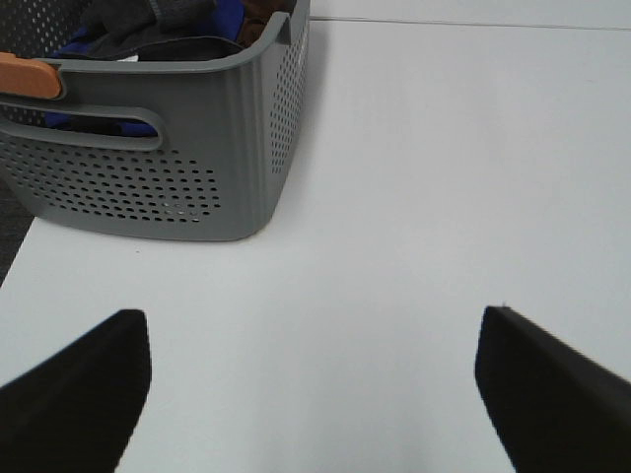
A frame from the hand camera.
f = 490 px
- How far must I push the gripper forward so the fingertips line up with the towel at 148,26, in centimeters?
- Around 41.3cm forward.
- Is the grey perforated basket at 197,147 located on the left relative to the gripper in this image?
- Yes.
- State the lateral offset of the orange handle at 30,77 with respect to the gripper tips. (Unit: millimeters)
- Best guess: 164mm left.
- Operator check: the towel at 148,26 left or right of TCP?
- Left, as far as I can tell.
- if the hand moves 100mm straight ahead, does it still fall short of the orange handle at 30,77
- Yes.
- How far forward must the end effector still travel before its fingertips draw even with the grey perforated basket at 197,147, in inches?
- The grey perforated basket at 197,147: 9.3in.
